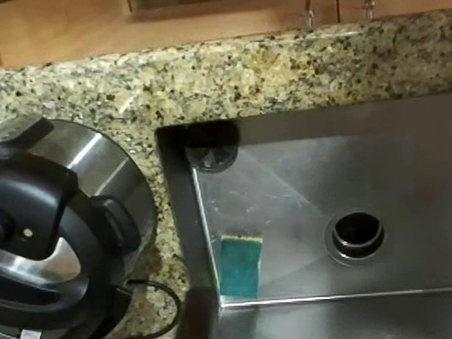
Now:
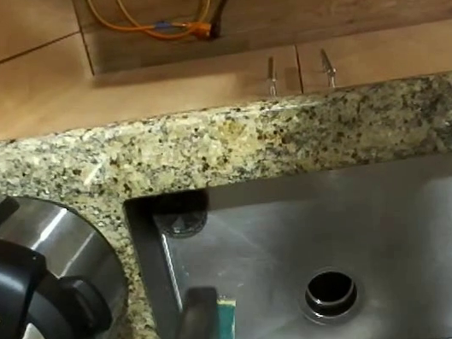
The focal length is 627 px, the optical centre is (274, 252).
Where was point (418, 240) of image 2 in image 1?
[449, 184]
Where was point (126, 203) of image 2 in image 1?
[157, 131]
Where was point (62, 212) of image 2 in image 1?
[96, 136]
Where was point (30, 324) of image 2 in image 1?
[61, 238]
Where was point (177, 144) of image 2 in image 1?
[210, 72]
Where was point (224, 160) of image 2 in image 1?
[256, 90]
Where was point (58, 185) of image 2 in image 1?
[92, 110]
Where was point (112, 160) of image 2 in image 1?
[145, 87]
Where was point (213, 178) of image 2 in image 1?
[244, 108]
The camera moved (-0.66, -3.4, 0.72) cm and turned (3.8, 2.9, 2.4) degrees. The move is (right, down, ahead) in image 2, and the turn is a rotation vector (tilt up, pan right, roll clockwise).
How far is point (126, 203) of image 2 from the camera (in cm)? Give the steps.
In image 1: (157, 131)
Lens distortion: small
Without the rotation = (157, 131) rotated by (-3.8, -2.9, -2.4) degrees = (121, 178)
Parallax in y = 178 - 203 = -25 px
Pixels from centre = 178 - 252 = -74 px
Depth = (focal length · move down - pixels from centre · move ahead) / parallax = (627 · (-3.4) - (-74) · 0.72) / (-25) = (-2131.8 - (-53.28)) / (-25) = -2078.52 / (-25) = 83.1 cm
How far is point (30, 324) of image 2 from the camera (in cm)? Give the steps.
In image 1: (61, 238)
Lens distortion: small
Without the rotation = (61, 238) rotated by (-3.8, -2.9, -2.4) degrees = (25, 290)
Parallax in y = 290 - 324 = -34 px
Pixels from centre = 290 - 252 = 38 px
Depth = (focal length · move down - pixels from centre · move ahead) / parallax = (627 · (-3.4) - 38 · 0.72) / (-34) = (-2131.8 - 27.36) / (-34) = -2159.16 / (-34) = 63.5 cm
